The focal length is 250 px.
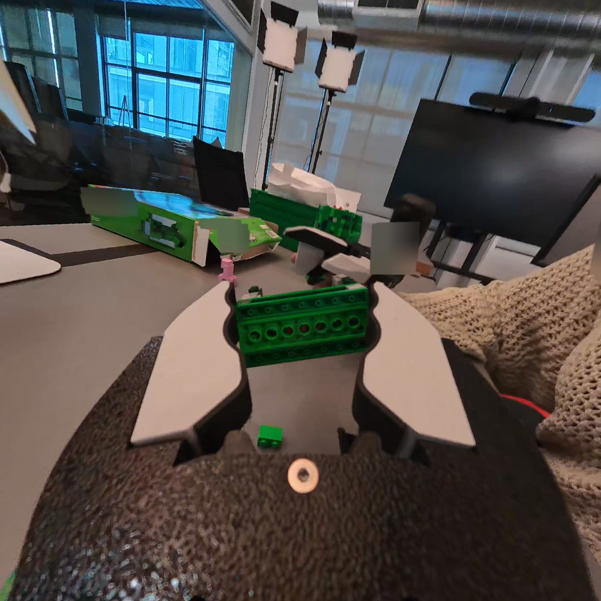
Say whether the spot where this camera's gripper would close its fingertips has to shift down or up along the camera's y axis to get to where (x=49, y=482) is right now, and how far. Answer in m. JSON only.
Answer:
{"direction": "down", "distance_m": 0.047}

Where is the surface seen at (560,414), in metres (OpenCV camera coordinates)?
(0.244, 0.107, 0.237)

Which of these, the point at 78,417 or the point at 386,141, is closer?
the point at 78,417

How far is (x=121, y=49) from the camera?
13.055 ft

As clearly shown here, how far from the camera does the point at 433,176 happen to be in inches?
98.64

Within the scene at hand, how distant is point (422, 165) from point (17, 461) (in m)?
3.09

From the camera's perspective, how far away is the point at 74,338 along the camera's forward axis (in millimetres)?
224

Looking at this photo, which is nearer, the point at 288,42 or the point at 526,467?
the point at 526,467

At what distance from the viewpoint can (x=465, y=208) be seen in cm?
251.0

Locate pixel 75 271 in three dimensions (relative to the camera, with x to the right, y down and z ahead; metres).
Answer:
(-0.296, -0.038, 0.332)

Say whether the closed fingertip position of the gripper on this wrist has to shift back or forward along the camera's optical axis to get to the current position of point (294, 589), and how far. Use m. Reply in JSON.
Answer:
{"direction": "back", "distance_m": 0.107}

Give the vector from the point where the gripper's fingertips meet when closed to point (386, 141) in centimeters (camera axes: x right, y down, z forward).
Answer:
(126.5, -232.7, 357.1)

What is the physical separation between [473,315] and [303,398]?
11.40 inches

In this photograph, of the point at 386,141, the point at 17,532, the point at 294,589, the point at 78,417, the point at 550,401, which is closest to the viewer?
the point at 294,589

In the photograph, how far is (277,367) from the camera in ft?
0.83

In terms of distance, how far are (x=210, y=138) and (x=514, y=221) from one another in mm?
4545

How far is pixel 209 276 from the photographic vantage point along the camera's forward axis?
41.8cm

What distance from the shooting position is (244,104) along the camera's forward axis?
3.89 meters

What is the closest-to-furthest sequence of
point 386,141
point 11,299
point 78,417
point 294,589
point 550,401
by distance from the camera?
point 294,589
point 78,417
point 11,299
point 550,401
point 386,141

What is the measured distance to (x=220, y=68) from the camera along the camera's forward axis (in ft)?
12.82

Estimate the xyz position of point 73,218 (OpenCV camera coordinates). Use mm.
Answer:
(-2156, -776, 2390)

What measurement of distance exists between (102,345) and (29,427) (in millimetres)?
82

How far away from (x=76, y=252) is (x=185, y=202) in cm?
24.9

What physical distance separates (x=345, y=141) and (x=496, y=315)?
4325 millimetres

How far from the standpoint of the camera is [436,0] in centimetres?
248.4

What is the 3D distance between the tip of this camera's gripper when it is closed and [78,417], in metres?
0.17

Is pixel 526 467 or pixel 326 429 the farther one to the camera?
pixel 326 429
